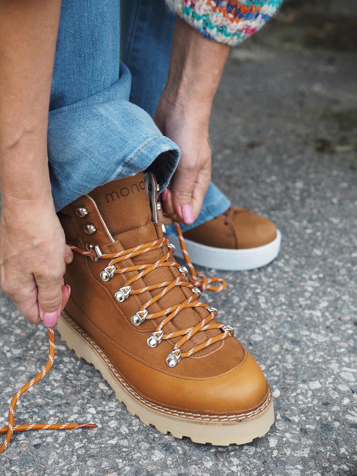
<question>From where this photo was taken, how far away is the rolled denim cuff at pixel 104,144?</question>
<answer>0.613 metres.</answer>
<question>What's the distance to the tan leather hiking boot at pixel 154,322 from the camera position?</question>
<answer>0.651 metres.</answer>
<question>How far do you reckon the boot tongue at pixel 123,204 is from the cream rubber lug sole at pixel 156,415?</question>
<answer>0.205 metres.</answer>
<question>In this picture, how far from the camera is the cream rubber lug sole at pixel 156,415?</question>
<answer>0.643 metres.</answer>
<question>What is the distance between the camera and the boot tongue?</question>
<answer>0.648 metres.</answer>
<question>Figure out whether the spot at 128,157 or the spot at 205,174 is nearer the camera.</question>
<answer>The spot at 128,157.</answer>
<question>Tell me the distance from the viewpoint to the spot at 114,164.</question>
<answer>0.614 metres.</answer>
